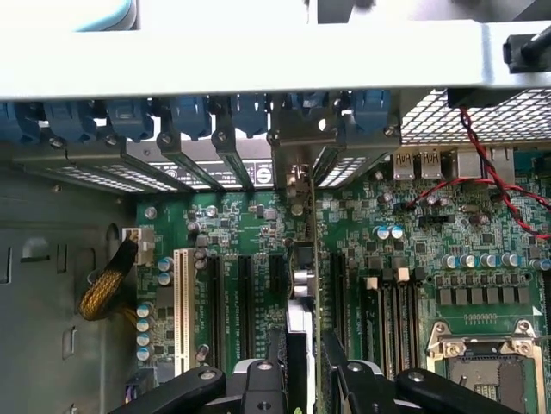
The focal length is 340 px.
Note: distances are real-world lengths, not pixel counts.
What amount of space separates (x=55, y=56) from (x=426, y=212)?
21.8 centimetres

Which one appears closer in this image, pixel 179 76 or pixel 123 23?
pixel 179 76

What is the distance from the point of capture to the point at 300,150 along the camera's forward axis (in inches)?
5.21

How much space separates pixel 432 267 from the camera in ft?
0.748

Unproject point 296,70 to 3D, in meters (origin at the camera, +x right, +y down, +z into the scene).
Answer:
(0.005, -0.034, 0.082)

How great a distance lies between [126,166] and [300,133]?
7.5 centimetres

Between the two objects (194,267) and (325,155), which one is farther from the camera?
(194,267)

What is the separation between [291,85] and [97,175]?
115 mm

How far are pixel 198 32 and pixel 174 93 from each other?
1.6cm

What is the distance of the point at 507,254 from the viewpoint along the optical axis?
224mm

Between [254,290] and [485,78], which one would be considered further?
[254,290]

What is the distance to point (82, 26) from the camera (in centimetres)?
22.1

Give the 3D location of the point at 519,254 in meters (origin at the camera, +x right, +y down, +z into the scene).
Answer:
(0.167, 0.029, 0.228)

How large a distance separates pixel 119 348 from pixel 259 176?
143 mm

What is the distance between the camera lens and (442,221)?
222mm

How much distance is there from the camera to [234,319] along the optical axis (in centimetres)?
22.6

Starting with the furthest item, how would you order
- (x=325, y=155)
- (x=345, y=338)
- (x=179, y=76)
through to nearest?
(x=345, y=338), (x=325, y=155), (x=179, y=76)

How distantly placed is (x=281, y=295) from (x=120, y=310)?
10.4 cm

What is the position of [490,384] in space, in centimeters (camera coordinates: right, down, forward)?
(14.2, 11.4, 22.0)

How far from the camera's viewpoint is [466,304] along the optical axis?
8.67 inches

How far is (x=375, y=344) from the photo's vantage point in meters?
0.222

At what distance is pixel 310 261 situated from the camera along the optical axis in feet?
0.576

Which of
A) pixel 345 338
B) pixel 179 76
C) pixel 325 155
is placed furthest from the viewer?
pixel 345 338
